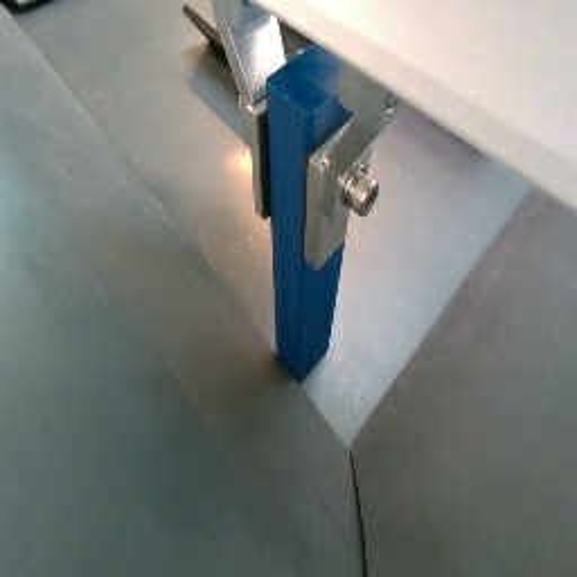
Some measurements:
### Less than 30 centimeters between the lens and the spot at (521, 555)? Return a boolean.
True

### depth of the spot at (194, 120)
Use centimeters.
33.5

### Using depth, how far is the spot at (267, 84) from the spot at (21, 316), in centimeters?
11.2

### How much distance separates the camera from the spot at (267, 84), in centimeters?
12.3

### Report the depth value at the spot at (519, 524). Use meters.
0.127

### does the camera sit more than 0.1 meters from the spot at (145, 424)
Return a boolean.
True

